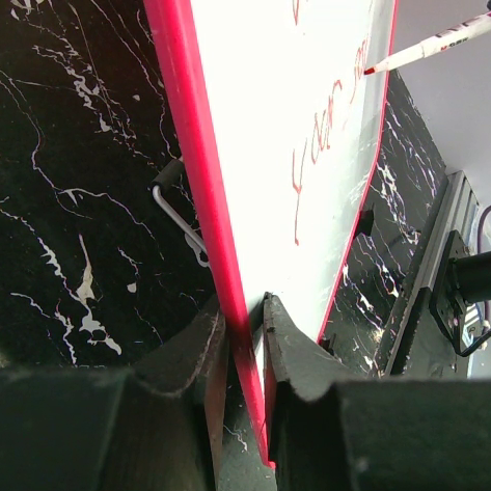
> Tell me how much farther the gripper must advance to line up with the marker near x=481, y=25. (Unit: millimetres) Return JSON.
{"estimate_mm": 164}
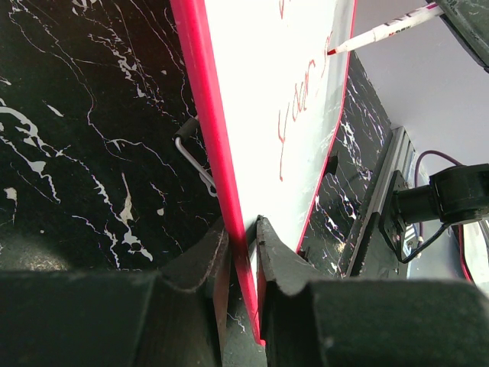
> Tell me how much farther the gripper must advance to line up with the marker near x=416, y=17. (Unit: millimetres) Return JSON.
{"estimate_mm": 145}
